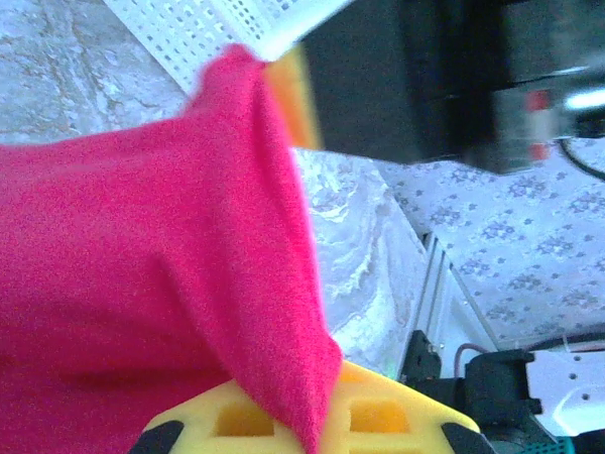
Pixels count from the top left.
The depth at the spot at (x=358, y=19) is 121 mm.
A string stretched from the spot at (x=358, y=19) to the spot at (x=246, y=249) would measure 85 mm.
From the viewpoint of this photo, the spot at (x=524, y=385) is 366 mm away.
The distance from the camera to the spot at (x=493, y=282) is 698 mm.
